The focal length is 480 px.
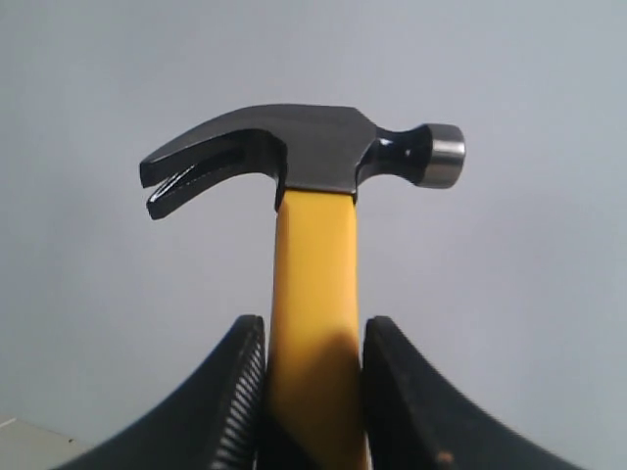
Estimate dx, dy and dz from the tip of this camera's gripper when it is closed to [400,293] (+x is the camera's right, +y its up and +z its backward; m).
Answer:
(0.077, -0.036, -0.309)

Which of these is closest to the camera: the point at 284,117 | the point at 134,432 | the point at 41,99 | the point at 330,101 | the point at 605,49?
the point at 134,432

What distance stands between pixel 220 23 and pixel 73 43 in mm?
169

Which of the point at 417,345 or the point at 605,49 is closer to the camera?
the point at 605,49

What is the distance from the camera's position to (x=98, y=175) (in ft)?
1.736

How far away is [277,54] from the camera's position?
0.433 m

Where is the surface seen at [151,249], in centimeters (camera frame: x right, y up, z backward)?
(-17.6, -3.7, -52.9)

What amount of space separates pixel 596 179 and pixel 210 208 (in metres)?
0.341

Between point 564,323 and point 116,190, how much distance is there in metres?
0.449

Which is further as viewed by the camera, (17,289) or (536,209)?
(17,289)

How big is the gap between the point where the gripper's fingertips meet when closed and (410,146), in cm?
6.7

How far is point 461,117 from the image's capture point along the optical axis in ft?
1.247

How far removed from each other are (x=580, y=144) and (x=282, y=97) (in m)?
0.244

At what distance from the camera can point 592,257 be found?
0.365 metres

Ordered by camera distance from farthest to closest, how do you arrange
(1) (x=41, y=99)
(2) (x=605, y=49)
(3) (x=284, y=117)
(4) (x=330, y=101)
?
(1) (x=41, y=99)
(4) (x=330, y=101)
(2) (x=605, y=49)
(3) (x=284, y=117)

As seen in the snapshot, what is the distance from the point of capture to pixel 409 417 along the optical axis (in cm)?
7.5

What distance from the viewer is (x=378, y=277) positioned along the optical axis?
435mm

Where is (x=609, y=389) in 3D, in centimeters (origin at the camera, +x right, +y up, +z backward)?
(23.3, -13.6, -38.0)

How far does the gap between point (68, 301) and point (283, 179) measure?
0.551m

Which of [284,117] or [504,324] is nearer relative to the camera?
[284,117]

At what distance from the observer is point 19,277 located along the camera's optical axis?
60.7 cm

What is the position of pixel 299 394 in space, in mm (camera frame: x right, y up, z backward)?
(-3, -36, -99)

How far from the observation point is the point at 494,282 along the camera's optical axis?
0.396 meters

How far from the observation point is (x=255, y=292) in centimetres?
49.6

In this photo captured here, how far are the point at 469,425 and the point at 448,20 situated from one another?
1.176 ft

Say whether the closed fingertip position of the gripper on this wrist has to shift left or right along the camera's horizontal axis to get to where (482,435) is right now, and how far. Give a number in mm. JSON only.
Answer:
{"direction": "right", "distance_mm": 23}

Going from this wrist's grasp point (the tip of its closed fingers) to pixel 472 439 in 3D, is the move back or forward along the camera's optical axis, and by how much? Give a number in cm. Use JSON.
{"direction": "back", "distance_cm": 5.2}
